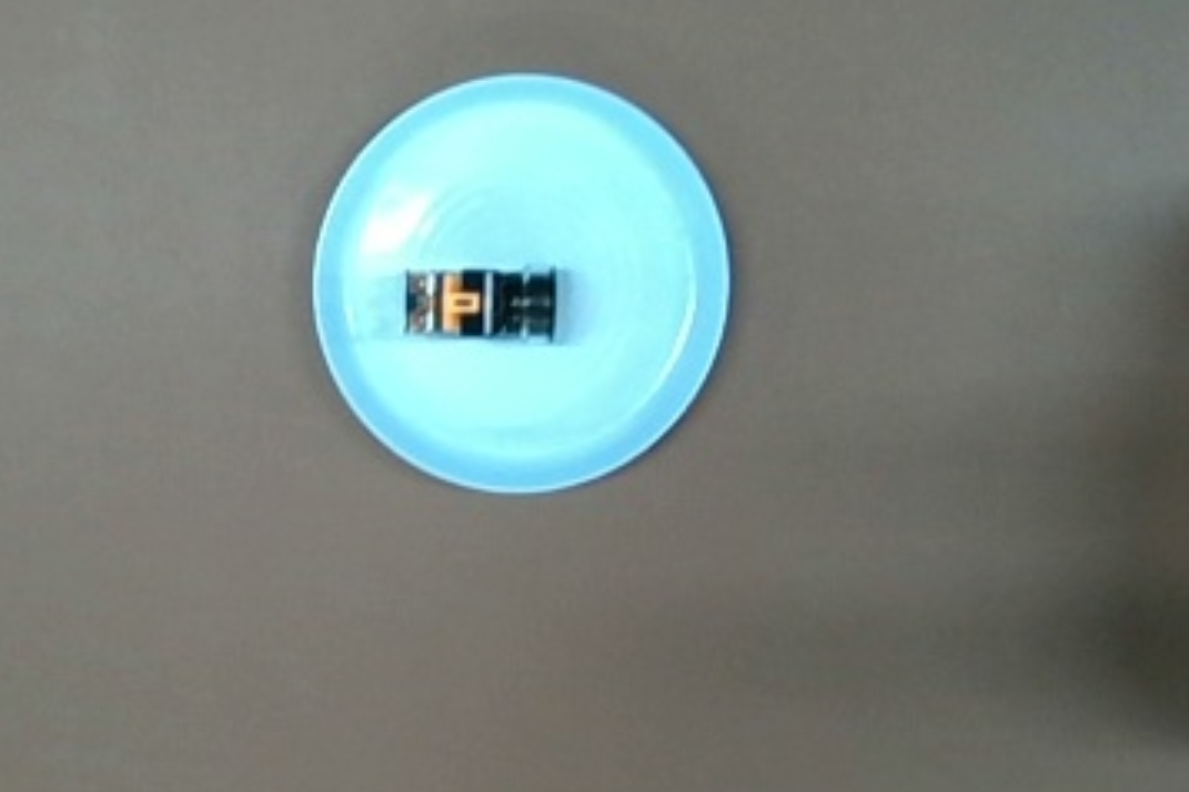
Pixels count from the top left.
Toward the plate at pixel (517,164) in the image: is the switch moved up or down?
up

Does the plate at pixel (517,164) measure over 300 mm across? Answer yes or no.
no

